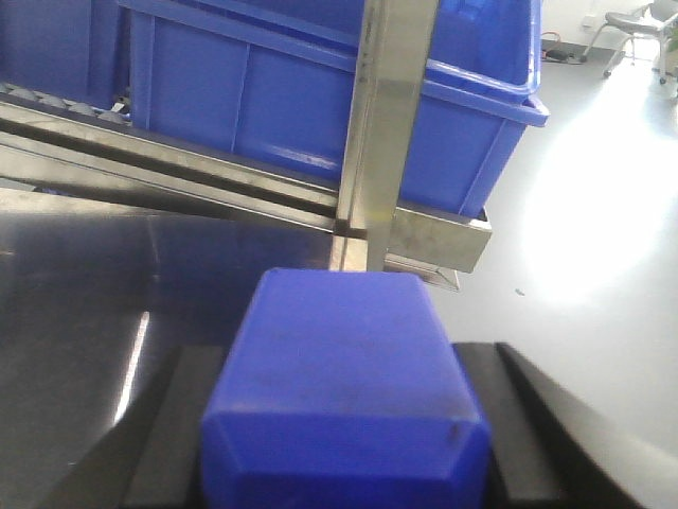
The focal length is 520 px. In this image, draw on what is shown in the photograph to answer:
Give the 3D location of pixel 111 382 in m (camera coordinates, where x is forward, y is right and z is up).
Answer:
(0.381, -0.165, -0.105)

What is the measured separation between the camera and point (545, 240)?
205.0 cm

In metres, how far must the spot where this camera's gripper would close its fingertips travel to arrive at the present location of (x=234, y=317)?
0.346

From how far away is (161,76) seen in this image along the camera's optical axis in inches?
22.86

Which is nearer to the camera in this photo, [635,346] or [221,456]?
[221,456]

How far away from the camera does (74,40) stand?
0.607m

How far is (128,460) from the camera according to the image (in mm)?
75

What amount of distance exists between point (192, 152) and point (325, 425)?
0.558 m

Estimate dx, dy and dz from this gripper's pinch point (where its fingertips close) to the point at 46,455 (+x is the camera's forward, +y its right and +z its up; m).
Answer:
(0.210, -0.184, -0.107)

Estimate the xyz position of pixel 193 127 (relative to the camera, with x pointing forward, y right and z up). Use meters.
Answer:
(0.611, -0.170, 0.127)

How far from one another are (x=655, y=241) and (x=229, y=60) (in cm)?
212.9

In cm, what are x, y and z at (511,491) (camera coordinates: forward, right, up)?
(8.1, 2.6, -3.9)

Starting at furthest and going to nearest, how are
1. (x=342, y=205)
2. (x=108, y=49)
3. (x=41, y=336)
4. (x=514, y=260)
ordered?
(x=514, y=260), (x=108, y=49), (x=342, y=205), (x=41, y=336)

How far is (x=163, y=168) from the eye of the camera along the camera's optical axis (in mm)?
606

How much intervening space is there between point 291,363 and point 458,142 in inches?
21.31

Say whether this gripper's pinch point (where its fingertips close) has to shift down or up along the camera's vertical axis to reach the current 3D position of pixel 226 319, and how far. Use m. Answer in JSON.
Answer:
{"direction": "down", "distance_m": 0.041}

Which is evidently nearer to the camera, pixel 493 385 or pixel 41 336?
pixel 493 385

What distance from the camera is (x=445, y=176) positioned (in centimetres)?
62.3

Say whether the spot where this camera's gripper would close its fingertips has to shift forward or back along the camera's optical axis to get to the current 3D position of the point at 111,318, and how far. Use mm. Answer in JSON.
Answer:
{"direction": "forward", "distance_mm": 313}

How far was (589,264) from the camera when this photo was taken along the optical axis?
1952 mm

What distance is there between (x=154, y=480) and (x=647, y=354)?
1.816 meters

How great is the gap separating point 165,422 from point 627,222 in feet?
8.234

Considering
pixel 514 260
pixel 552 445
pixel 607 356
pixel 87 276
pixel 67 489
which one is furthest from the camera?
pixel 514 260

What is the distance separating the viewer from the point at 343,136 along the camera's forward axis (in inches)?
23.82

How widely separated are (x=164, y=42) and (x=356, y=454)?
570mm

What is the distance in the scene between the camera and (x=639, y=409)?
1398mm

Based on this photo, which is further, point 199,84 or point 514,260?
point 514,260
